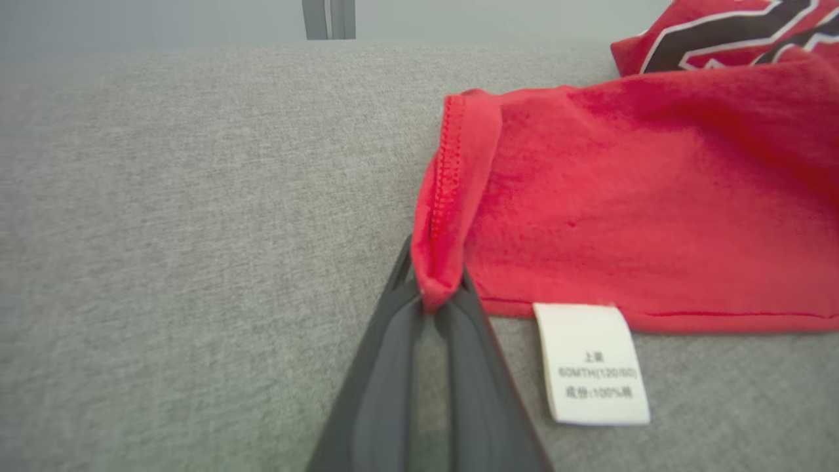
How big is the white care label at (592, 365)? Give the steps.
Actual size ≈ 3.2 cm
Edges: (584, 305), (601, 425)
Apparent size = √((601 - 584)² + (425 - 305)²) = 121 px
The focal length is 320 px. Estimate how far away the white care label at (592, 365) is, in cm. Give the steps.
Distance from the camera = focal length · actual size / apparent size = 320 · 3.2 / 121 = 8.5 cm
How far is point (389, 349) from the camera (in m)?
0.064
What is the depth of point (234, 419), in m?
0.074
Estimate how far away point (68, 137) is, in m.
0.128
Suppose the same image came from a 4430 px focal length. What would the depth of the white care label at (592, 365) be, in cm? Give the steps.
Distance from the camera = focal length · actual size / apparent size = 4430 · 3.2 / 121 = 117.2 cm
